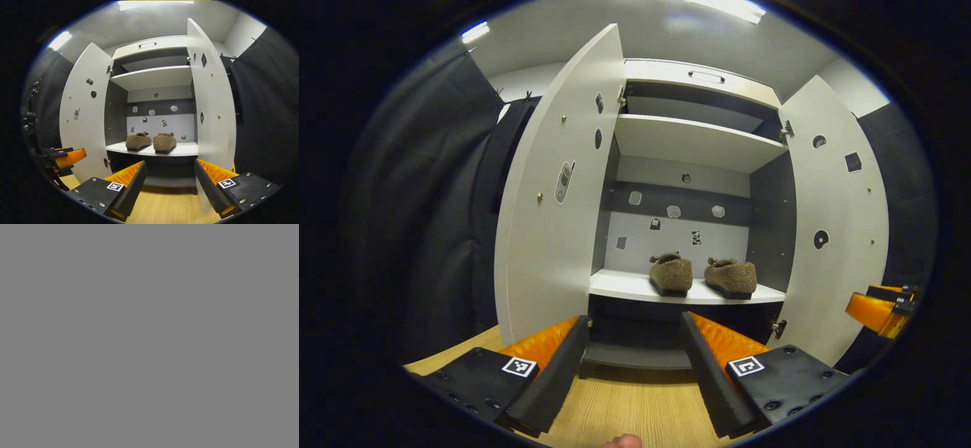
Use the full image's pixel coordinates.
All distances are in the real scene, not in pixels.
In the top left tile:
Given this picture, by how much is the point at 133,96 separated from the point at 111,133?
38.0 cm

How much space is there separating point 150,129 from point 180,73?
0.488m

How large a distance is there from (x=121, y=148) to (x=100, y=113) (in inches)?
9.17

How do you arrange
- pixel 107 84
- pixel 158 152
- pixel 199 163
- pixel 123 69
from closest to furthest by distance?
pixel 199 163, pixel 158 152, pixel 107 84, pixel 123 69

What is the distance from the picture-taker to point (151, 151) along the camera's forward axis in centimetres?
42.6

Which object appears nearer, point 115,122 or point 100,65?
point 100,65

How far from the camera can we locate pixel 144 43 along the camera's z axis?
49.4 cm

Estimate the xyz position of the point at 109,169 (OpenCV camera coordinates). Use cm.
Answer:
(-25.7, 37.4, 45.5)

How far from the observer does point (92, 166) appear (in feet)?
1.162

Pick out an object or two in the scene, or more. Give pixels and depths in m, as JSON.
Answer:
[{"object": "shoes", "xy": [137, 140], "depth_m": 0.437}]

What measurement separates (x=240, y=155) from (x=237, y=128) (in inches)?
11.54

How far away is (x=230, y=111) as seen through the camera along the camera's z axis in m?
0.114

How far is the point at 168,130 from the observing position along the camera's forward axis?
0.699 metres

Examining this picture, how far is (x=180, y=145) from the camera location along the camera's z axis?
54.1 centimetres

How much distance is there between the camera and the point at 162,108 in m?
0.725

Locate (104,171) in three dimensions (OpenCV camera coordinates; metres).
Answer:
(-0.273, 0.367, 0.417)

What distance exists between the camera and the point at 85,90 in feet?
1.190

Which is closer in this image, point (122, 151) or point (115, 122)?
point (122, 151)
